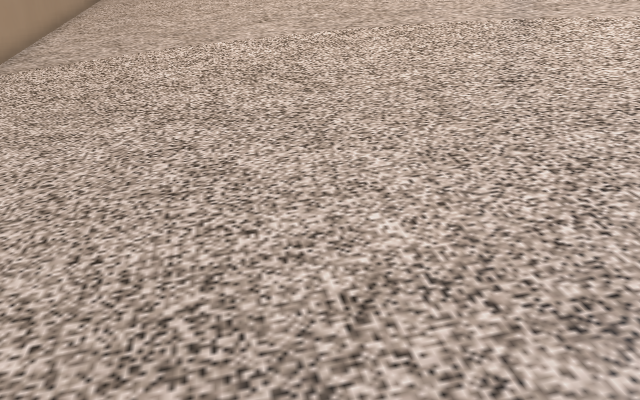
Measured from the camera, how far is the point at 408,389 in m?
0.224

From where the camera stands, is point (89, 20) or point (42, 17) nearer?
point (42, 17)

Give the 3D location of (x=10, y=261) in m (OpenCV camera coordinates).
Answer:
(-0.189, 0.038, 0.346)

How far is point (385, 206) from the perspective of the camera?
0.368 m

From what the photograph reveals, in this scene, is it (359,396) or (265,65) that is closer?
(359,396)

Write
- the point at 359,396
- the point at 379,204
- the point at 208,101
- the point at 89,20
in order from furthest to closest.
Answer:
the point at 89,20 → the point at 208,101 → the point at 379,204 → the point at 359,396

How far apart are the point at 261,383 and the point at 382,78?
0.493 meters

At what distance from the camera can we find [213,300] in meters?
0.290

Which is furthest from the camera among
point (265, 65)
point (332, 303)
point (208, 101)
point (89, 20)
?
point (89, 20)

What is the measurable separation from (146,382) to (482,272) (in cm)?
17.1

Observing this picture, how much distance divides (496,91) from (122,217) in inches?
15.30

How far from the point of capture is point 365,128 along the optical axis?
0.510m

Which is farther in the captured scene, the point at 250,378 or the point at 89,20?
the point at 89,20

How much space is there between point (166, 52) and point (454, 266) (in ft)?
2.540

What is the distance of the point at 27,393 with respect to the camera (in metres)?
0.241

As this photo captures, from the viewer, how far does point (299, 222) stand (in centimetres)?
35.9

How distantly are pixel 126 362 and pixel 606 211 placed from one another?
0.279 m

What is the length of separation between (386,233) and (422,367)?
11.4 cm

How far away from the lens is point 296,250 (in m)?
0.328

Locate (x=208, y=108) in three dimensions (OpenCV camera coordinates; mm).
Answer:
(-121, -99, 614)

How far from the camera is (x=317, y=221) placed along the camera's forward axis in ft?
1.174

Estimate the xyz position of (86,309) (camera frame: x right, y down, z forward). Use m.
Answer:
(-0.121, 0.057, 0.293)

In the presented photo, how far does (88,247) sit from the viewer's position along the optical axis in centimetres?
35.3
